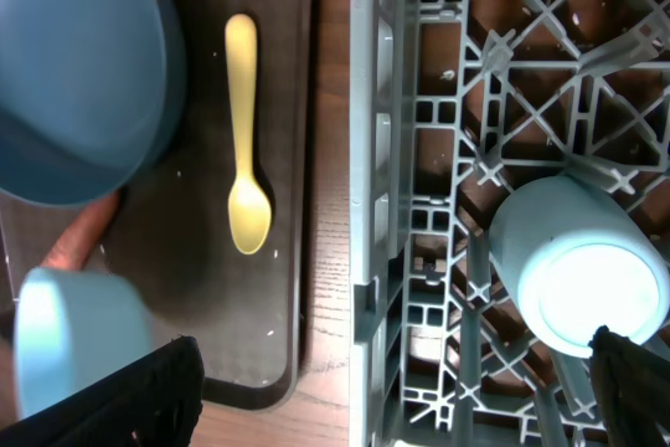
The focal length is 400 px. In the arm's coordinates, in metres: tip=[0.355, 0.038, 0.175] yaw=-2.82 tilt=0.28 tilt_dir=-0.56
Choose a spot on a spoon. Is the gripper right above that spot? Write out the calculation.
Spoon: pixel (250, 205)
Where the gripper would land: (438, 220)
Gap right in the picture ≈ -0.134 m
Gap up in the picture ≈ 0.003 m
Picture right, in the arm's axes = (cos(yaw), sin(yaw)) = (cos(-2.82), sin(-2.82)) = (-0.949, -0.316)
Picture up, in the arm's axes = (-sin(yaw), cos(yaw)) = (0.316, -0.949)
Move = gap right · picture right + gap up · picture up = -0.134 · (-0.949, -0.316) + 0.003 · (0.316, -0.949) = (0.128, 0.039) m
Goal = tip + move = (0.355, 0.038) + (0.128, 0.039) = (0.483, 0.077) m
Distance to move = √(0.128² + 0.039²) = 0.134 m
Lined up (within 0.02 m)? 0.134 ≥ 0.02, so no
